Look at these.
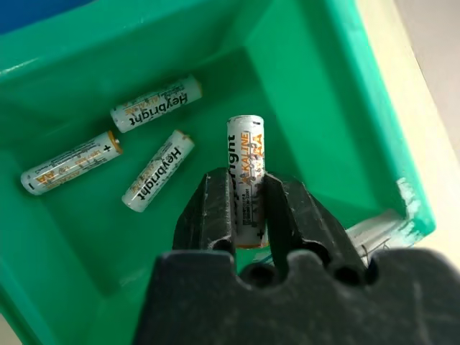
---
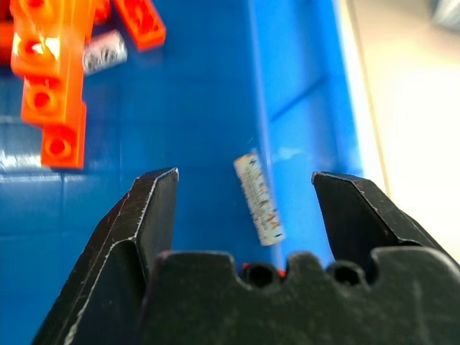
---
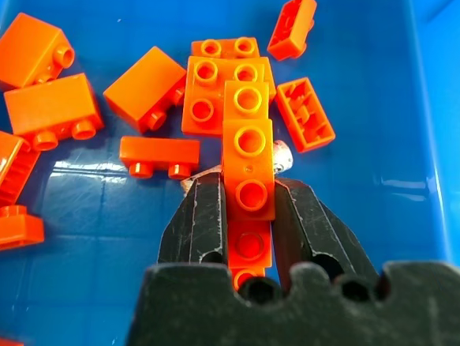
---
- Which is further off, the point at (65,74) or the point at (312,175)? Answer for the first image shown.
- It's the point at (312,175).
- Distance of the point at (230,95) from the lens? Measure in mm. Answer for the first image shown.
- 172 mm, roughly.
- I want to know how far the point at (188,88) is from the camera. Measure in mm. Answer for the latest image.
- The camera is 121 mm from the point at (188,88).
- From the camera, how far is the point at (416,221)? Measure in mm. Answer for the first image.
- Somewhere near 111 mm.
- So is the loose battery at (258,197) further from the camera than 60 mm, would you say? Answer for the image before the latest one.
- yes
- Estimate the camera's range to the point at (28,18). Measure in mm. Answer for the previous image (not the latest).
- 106 mm from the camera.
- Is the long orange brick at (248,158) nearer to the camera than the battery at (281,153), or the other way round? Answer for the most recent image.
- The long orange brick is nearer.
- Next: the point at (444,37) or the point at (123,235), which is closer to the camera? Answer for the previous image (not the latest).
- Should be the point at (123,235).
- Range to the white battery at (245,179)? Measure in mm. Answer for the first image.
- 100 mm or so.
